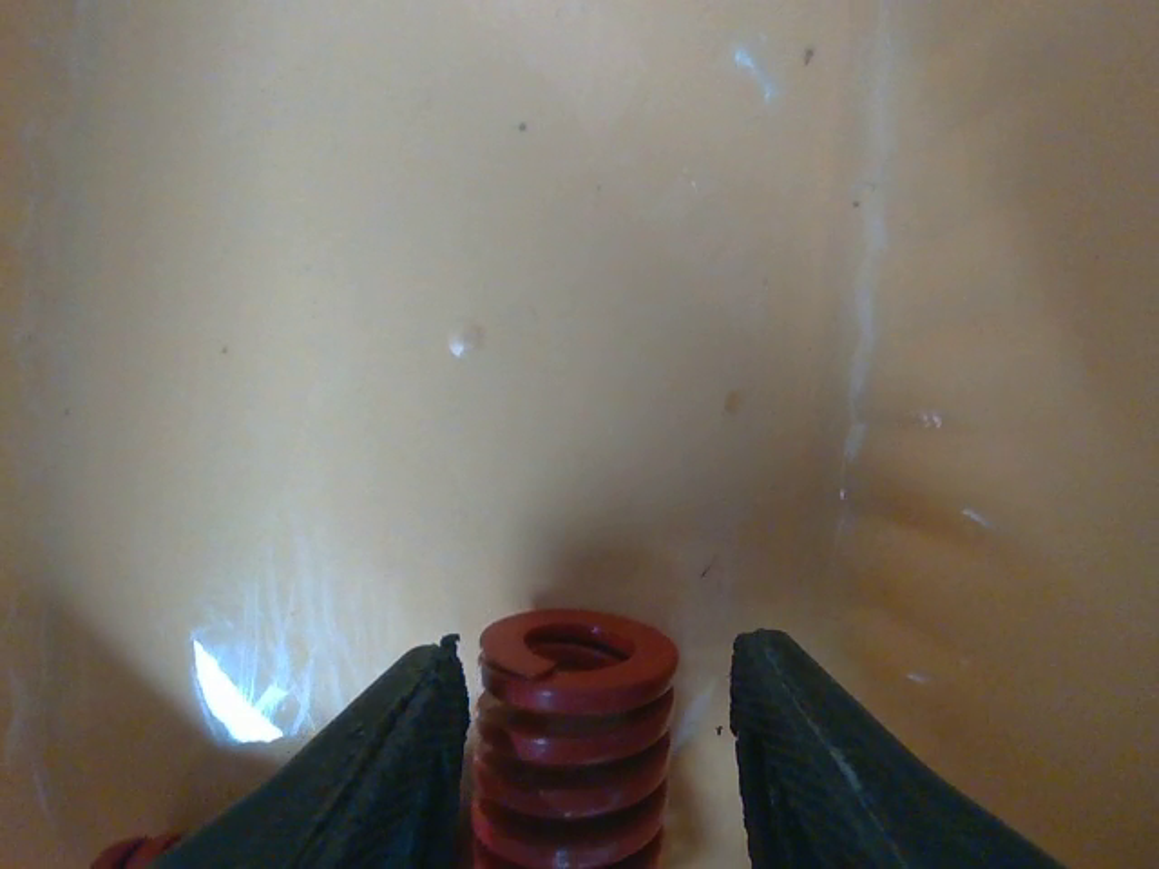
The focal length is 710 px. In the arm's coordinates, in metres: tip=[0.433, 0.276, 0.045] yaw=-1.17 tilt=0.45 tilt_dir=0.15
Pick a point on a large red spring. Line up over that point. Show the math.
Large red spring: at (569, 770)
Where the gripper would land: (581, 673)
Offset right in the image ≈ -0.003 m
Offset up in the image ≈ -0.006 m
Image right, in the arm's axes = (cos(yaw), sin(yaw)) = (cos(-1.17), sin(-1.17)) = (0.390, -0.921)
Image up, in the arm's axes = (-sin(yaw), cos(yaw)) = (0.921, 0.390)
Move = offset right * image right + offset up * image up = -0.003 * (0.390, -0.921) + (-0.006) * (0.921, 0.390) = (-0.007, 0.000) m
New position = tip + move = (0.433, 0.276) + (-0.007, 0.000) = (0.426, 0.276) m
Length of the move = sqrt((-0.007)^2 + 0.000^2) = 0.007 m
Lined up already (within 0.02 m)? 0.007 < 0.02, so yes
